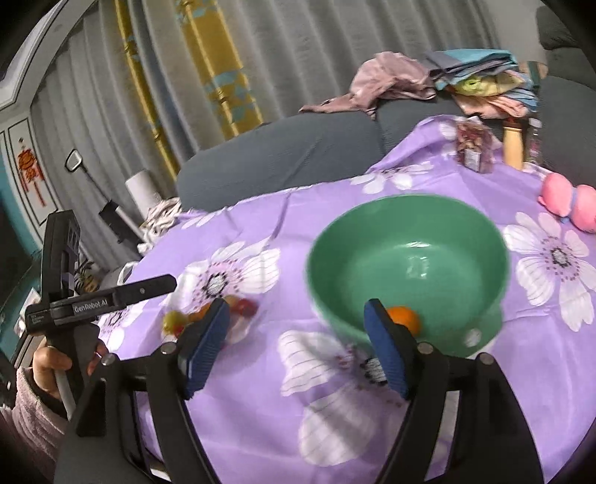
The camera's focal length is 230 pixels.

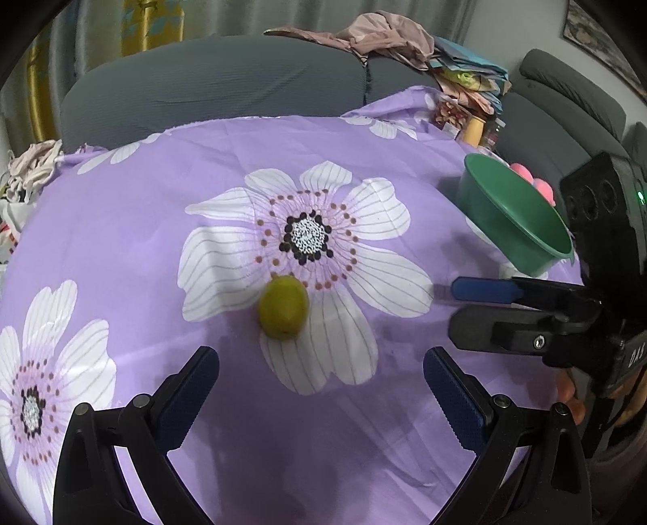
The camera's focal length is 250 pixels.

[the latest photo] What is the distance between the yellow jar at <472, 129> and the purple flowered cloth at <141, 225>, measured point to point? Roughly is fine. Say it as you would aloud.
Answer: ninety-one centimetres
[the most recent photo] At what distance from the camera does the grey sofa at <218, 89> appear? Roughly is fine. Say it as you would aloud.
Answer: thirty-eight centimetres
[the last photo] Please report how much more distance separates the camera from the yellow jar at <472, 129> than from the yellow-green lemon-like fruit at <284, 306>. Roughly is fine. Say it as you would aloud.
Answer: forty-six centimetres
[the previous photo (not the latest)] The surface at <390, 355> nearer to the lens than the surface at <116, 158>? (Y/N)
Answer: Y
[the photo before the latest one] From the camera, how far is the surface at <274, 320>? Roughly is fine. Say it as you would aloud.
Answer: twenty-six centimetres
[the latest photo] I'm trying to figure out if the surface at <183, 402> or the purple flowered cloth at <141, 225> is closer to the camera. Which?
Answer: the surface at <183, 402>
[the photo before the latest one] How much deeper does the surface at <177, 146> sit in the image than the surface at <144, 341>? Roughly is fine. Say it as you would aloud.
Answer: seventy-five centimetres
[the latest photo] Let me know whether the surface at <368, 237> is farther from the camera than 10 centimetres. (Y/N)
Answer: Y
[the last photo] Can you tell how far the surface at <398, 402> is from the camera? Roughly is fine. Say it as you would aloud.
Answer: fifteen centimetres
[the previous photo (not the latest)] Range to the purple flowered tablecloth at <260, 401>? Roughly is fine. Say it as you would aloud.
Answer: eighteen centimetres
